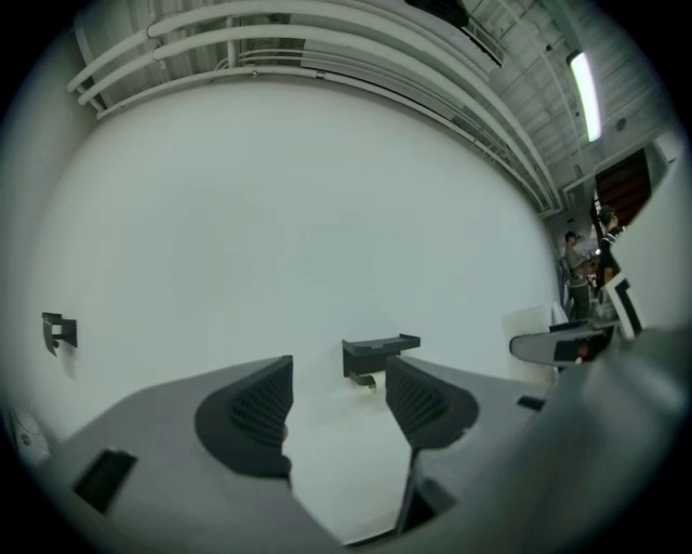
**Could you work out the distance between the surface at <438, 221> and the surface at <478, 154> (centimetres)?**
Approximately 145.2 cm

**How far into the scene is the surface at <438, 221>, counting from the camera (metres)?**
Approximately 0.574 m

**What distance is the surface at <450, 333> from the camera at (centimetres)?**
Approximately 48.5 cm

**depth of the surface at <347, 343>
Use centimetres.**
Approximately 35.9 cm

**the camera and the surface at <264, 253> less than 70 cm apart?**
Yes

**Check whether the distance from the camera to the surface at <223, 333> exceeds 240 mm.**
Yes

